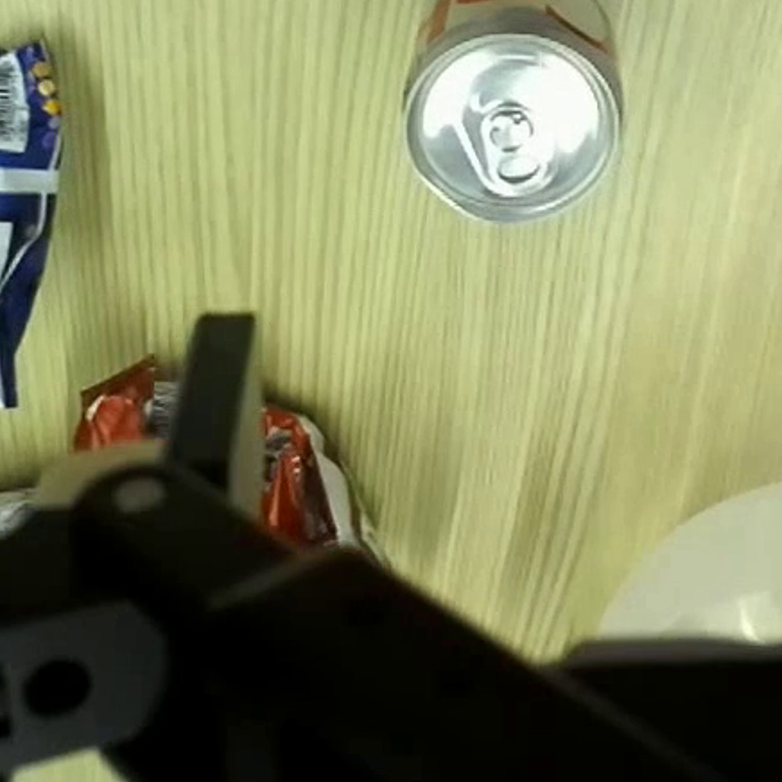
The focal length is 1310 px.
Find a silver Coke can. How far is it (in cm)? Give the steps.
Pixel: (510, 95)
Edges: (415, 61), (614, 61)
Span in the image = 614 − 415 = 199 px
True span ≈ 4.9 cm
Depth = focal length × true span ÷ span in the image = 1310 × 4.9 ÷ 199 = 32.3 cm
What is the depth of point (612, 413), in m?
0.505
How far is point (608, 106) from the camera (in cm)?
32.3
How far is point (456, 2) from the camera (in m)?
0.339
